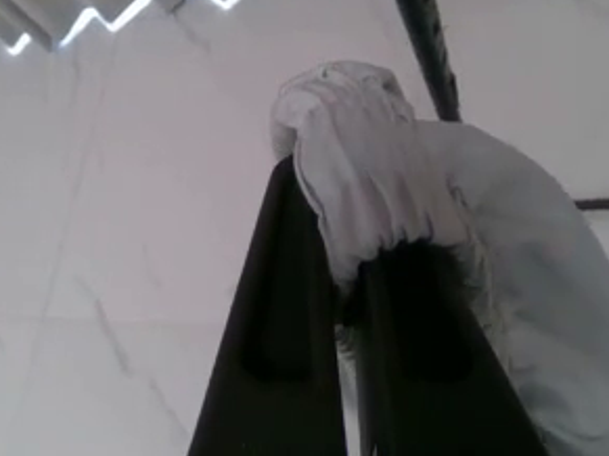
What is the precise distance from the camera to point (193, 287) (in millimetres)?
1386

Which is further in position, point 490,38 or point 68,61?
point 68,61

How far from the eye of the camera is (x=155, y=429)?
129.8cm

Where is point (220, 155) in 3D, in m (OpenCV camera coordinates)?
(-0.182, -0.160, 1.482)

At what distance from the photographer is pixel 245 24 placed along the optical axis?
1.596 m

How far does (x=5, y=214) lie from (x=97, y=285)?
0.362 metres

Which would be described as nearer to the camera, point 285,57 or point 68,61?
point 285,57

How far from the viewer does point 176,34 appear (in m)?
1.657

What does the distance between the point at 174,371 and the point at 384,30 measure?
0.838 m

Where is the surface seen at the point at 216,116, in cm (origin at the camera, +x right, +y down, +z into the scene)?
(-19.8, -25.5, 152.5)

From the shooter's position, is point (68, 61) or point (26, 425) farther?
point (68, 61)

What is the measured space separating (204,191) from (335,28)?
0.471 metres

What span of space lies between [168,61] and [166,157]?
270mm

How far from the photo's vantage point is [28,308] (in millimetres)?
1503

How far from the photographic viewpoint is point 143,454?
1.280 m

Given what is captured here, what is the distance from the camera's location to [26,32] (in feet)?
5.776

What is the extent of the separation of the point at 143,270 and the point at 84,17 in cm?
77.8

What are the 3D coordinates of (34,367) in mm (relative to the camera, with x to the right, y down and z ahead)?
(-573, 296, 1436)

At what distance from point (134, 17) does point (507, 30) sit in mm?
936

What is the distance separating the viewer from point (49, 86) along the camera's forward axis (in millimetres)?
1736

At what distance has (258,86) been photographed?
151.4 cm
